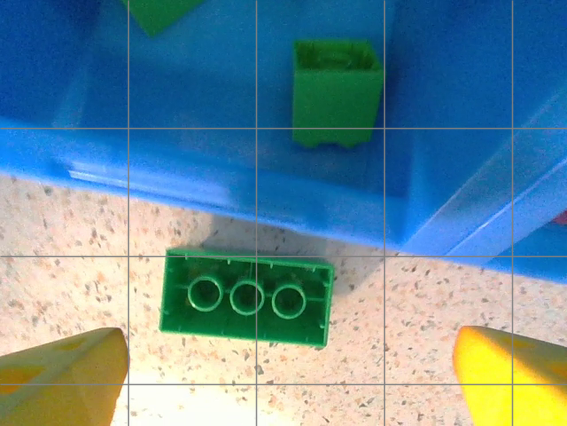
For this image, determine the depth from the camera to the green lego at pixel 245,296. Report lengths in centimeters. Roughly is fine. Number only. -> 14
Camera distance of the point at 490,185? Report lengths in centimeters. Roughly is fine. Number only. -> 7
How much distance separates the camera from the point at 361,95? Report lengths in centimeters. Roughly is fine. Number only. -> 13
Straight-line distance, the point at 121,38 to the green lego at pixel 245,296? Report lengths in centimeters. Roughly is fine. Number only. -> 12
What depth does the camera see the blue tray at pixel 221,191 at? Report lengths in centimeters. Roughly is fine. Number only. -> 10
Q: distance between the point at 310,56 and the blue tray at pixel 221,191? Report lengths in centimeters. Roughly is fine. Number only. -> 8
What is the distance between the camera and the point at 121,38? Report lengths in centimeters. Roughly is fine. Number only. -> 15
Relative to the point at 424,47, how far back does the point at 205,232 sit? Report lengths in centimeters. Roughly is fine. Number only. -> 4
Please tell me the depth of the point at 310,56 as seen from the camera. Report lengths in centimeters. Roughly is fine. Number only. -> 14
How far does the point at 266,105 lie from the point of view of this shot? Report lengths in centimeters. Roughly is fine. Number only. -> 15
